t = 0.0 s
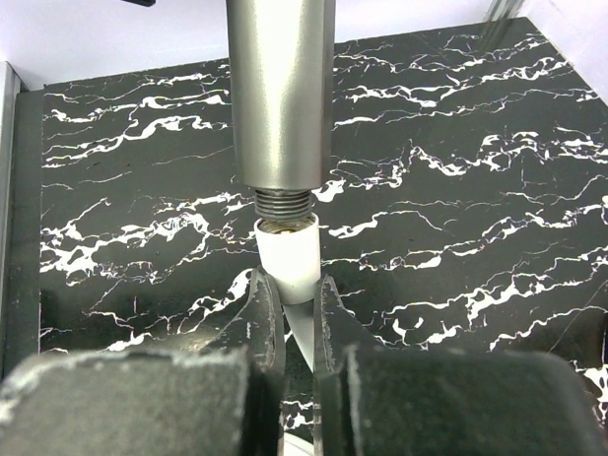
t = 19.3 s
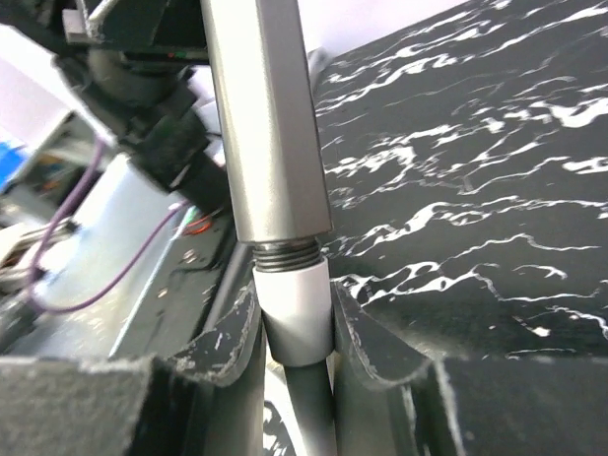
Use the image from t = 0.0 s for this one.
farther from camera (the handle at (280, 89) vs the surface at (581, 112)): surface at (581, 112)
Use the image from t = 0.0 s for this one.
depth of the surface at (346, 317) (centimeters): 10
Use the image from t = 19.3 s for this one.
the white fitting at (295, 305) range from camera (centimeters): 11
